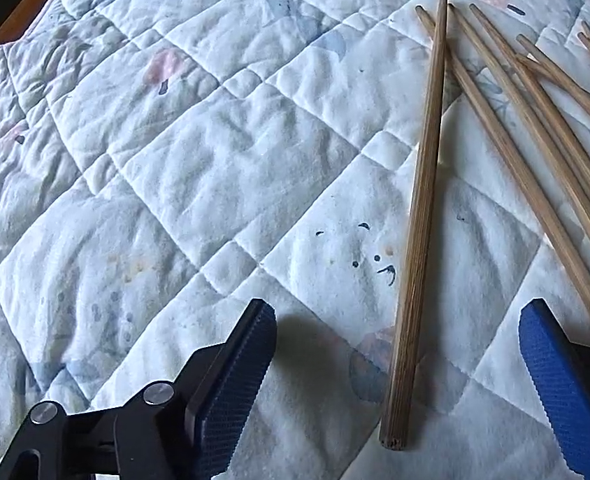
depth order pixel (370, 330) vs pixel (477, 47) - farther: Pixel (477, 47).
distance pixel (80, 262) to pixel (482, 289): 0.143 m.
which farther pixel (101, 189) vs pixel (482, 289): Pixel (101, 189).
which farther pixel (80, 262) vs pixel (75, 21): Pixel (75, 21).
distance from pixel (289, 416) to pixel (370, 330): 0.036 m.
